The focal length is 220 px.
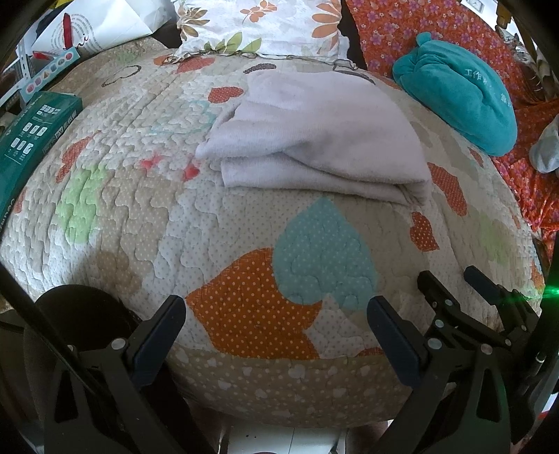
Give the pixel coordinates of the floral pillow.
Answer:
(258, 24)

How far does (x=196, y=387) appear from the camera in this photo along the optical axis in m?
0.142

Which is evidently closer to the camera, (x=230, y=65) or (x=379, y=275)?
(x=379, y=275)

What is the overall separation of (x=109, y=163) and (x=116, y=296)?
0.506ft

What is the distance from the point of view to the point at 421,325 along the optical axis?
0.144 meters

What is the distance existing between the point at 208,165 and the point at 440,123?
48.8 centimetres

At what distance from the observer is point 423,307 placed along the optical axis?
151mm

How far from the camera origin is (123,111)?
0.236 m

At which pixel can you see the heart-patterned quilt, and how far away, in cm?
[217, 223], 17.1 cm

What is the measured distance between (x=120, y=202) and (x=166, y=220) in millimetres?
61

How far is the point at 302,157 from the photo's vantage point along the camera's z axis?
16.2 cm

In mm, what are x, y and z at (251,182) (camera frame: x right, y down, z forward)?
(-22, -44, 177)

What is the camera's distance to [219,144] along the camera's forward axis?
0.500 ft

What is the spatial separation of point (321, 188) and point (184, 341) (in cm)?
17.0

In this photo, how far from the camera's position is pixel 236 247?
163mm

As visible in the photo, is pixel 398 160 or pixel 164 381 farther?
pixel 398 160

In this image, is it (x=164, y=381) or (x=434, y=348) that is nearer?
(x=434, y=348)

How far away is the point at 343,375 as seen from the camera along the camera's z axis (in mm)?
135

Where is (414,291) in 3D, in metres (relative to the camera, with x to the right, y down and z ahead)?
(0.121, 0.050, 0.156)
